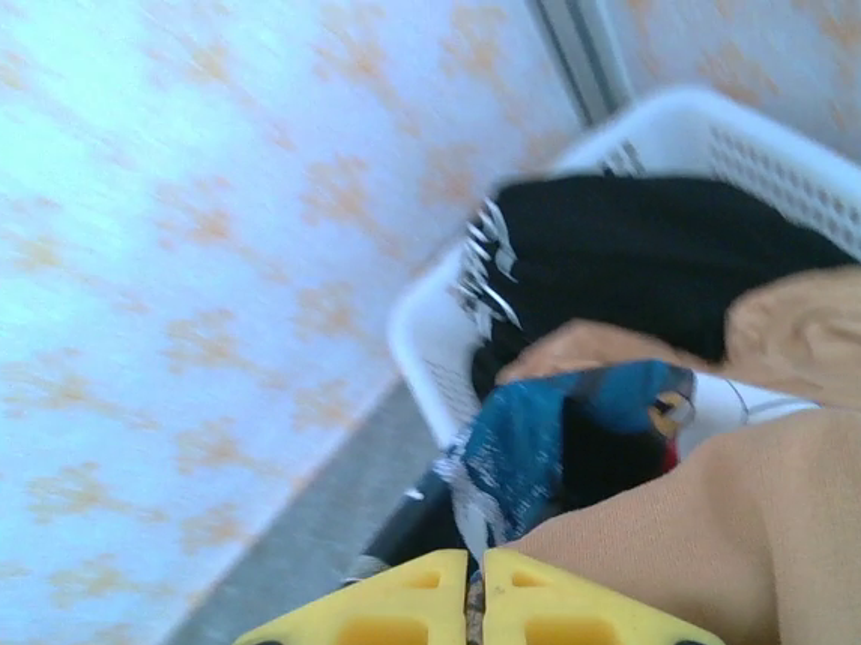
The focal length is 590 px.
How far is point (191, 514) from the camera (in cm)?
48.5
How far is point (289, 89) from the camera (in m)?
0.357
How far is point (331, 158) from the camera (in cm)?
39.6
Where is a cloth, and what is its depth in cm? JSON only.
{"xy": [652, 256], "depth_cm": 33.6}
